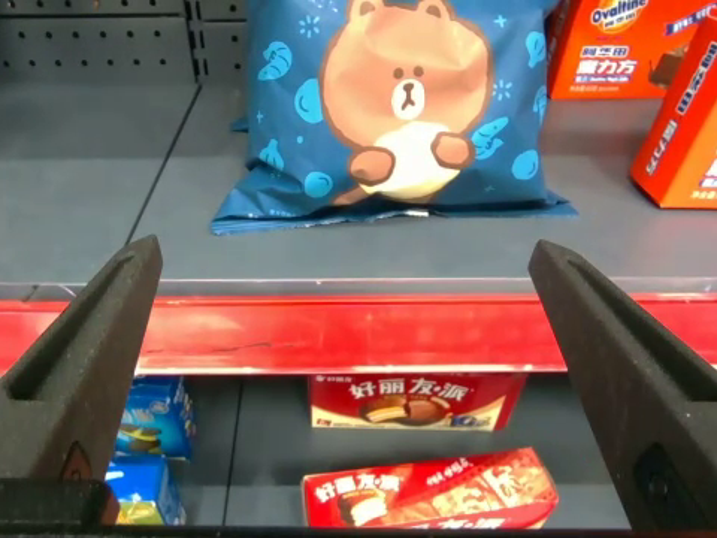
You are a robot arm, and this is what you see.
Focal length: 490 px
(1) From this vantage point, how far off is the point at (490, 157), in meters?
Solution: Estimated at 0.257 m.
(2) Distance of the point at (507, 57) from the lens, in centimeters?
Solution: Depth: 24.1 cm.
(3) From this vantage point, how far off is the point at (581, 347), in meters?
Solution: 0.106 m or so.
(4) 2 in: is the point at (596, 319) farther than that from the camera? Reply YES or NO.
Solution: YES
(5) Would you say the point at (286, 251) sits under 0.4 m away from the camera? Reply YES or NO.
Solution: YES
